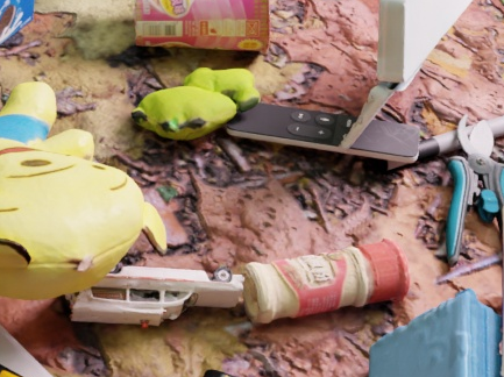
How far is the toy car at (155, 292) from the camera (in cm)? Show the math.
Edges: (67, 296), (243, 301)
Actual size across the line of sight ≈ 11.2 cm
Size in the image = √((243 - 67)² + (301 - 296)²) = 176 px
Focal length ≈ 1070 px
Distance from the camera = focal length × actual size / size in the image = 1070 × 11.2 / 176 = 68.1 cm
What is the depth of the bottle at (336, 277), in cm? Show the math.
Edges: (242, 295), (407, 268)
Actual size across the line of sight ≈ 11.0 cm
Size in the image = √((407 - 242)² + (295 - 268)²) = 167 px
Distance from the camera = focal length × actual size / size in the image = 1070 × 11.0 / 167 = 70.5 cm
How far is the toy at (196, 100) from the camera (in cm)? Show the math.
Edges: (146, 130), (252, 74)
Actual size across the line of sight ≈ 9.3 cm
Size in the image = √((252 - 146)² + (130 - 74)²) = 120 px
Distance from the camera = focal length × actual size / size in the image = 1070 × 9.3 / 120 = 82.9 cm
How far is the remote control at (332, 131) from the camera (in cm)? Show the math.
Edges: (235, 117), (419, 145)
Actual size across the line of sight ≈ 14.4 cm
Size in the image = √((419 - 235)² + (145 - 117)²) = 186 px
Distance from the camera = focal length × actual size / size in the image = 1070 × 14.4 / 186 = 82.8 cm
